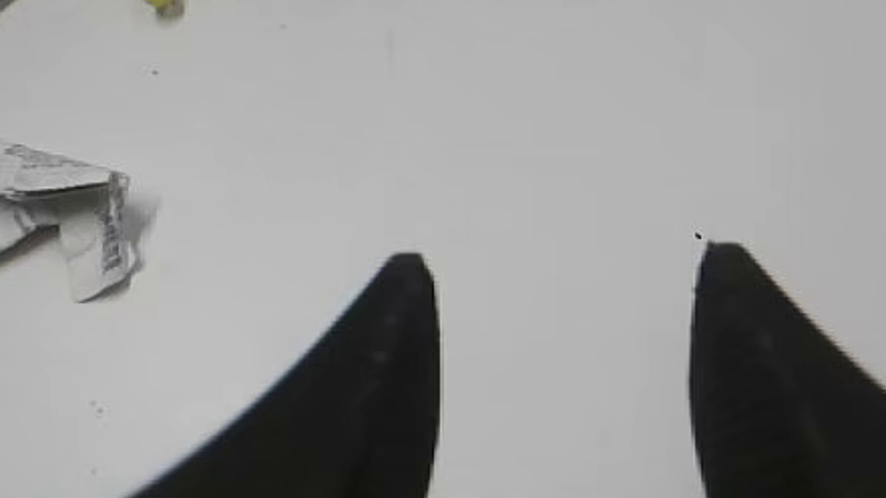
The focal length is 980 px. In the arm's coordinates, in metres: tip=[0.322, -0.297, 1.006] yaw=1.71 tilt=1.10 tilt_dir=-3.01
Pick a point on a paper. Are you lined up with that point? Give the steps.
Paper: pixel (35, 209)
Going straight down, the gripper lands: below the image
Gap right in the image ≈ -0.190 m
Gap up in the image ≈ 0.154 m
Image right, in the arm's axes = (cos(yaw), sin(yaw)) = (cos(1.71), sin(1.71)) = (-0.139, 0.990)
Image up, in the arm's axes = (-sin(yaw), cos(yaw)) = (-0.990, -0.139)
Move = gap right × image right + gap up × image up = -0.190 × (-0.139, 0.990) + 0.154 × (-0.990, -0.139) = (-0.126, -0.210) m
Target = tip + move = (0.322, -0.297) + (-0.126, -0.210) = (0.196, -0.507) m
Length of the move = √((-0.126)² + (-0.210)²) = 0.245 m
Lined up (within 0.02 m)? 0.245 ≥ 0.02, so no
